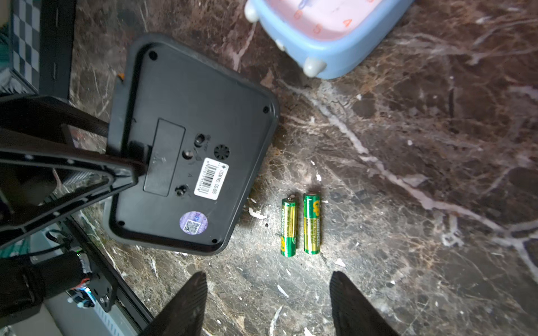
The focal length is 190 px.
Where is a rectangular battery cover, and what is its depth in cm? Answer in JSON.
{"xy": [164, 157], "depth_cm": 14.1}
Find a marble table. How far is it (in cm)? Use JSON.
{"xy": [408, 174], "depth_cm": 13.4}
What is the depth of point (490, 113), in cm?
11.3
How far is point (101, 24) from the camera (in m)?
0.274
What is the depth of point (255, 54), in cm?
17.4
